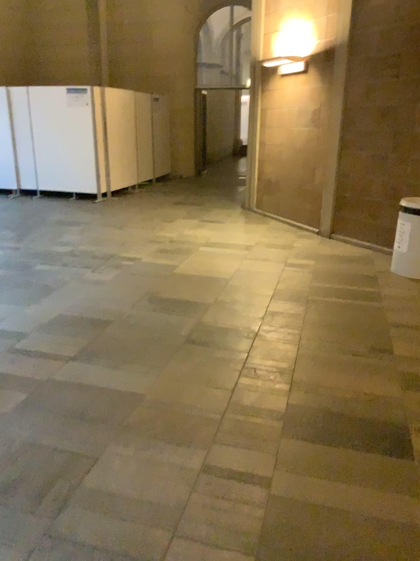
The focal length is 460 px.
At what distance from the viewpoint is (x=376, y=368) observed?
285 cm

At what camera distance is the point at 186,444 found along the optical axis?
2.14 meters

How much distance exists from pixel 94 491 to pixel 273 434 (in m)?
0.86

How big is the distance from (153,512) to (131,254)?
346cm

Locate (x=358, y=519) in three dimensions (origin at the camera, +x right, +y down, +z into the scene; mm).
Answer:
(568, 928, 1763)

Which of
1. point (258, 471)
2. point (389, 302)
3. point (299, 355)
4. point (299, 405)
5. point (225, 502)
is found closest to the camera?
point (225, 502)

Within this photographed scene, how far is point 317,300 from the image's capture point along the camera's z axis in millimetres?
3895

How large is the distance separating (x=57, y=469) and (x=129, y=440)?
337 mm

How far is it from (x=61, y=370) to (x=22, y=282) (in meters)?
1.66

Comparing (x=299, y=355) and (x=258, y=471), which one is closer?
(x=258, y=471)

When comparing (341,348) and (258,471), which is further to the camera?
(341,348)

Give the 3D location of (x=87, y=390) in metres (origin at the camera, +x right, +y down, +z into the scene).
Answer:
(-0.67, 0.64, 2.56)

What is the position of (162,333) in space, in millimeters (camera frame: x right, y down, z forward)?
(-332, 412, 3260)

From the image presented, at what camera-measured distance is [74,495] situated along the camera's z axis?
184 cm

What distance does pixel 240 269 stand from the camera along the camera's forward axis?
4.62 m

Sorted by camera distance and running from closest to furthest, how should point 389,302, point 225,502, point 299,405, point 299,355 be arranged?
point 225,502 → point 299,405 → point 299,355 → point 389,302

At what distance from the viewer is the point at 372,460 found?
2.06 m

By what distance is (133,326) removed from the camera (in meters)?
3.35

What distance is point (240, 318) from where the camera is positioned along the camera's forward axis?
3.54 meters

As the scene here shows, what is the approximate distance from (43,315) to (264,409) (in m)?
1.91

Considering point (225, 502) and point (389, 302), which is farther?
point (389, 302)

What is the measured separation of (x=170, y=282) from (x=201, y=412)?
1955mm

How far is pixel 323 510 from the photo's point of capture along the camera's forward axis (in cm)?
180
